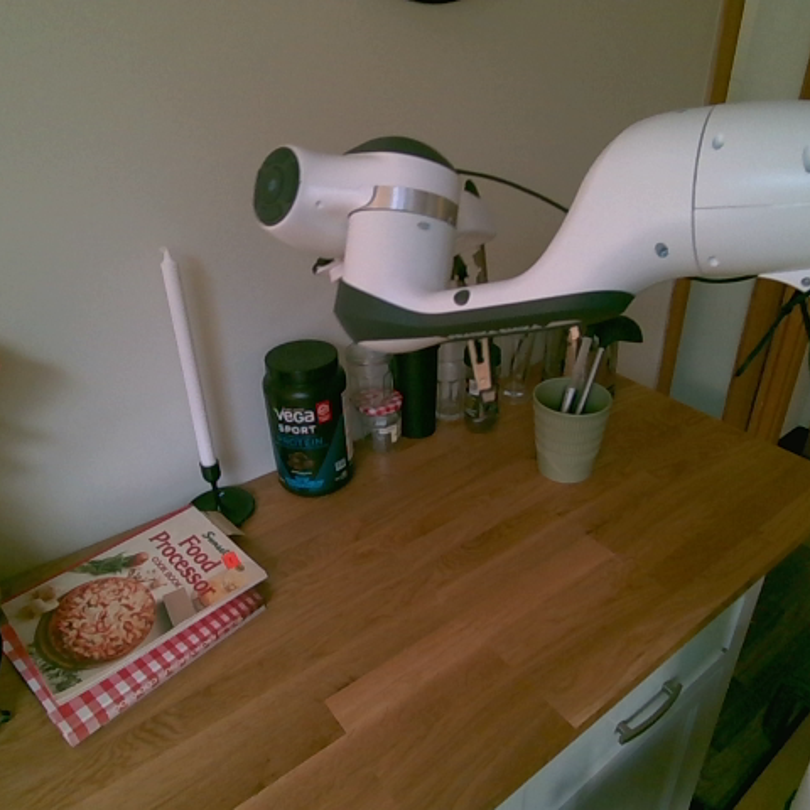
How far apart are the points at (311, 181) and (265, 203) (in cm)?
5.0
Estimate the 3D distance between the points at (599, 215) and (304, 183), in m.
0.250
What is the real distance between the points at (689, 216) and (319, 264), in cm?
44.1
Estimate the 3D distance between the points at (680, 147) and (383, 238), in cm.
23.7
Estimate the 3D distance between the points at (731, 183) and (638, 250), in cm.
6.9
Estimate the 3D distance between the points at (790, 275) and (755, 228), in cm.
5.3
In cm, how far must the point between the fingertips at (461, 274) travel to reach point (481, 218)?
16.8
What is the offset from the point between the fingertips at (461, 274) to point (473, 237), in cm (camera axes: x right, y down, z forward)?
0.2, -0.5, -17.6
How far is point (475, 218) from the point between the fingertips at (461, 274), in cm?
17.7
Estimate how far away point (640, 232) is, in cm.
44.2
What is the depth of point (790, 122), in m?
0.393
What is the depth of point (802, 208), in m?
0.389
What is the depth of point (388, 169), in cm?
55.7
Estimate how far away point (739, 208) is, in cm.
40.3
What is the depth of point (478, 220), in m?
0.707
